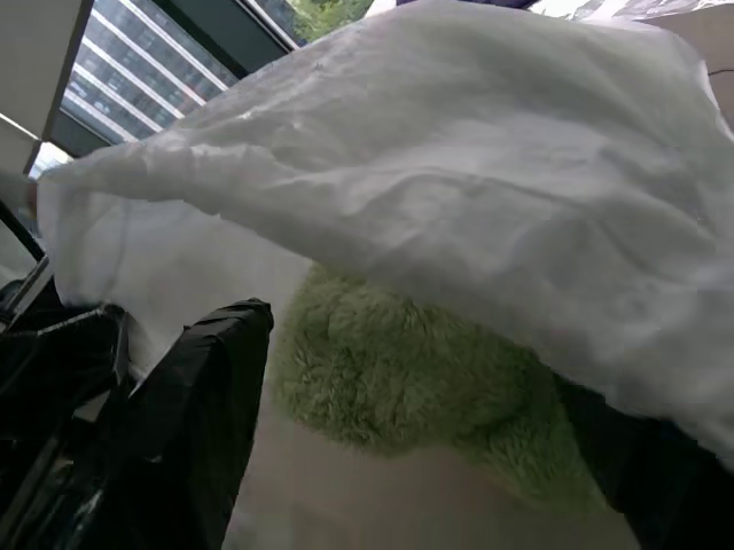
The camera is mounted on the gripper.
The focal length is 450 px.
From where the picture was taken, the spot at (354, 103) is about 105 millimeters away.
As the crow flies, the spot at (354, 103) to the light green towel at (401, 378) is 65 millimeters.
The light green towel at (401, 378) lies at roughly 103 millimeters from the camera.
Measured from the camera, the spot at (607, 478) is 70 millimeters away.
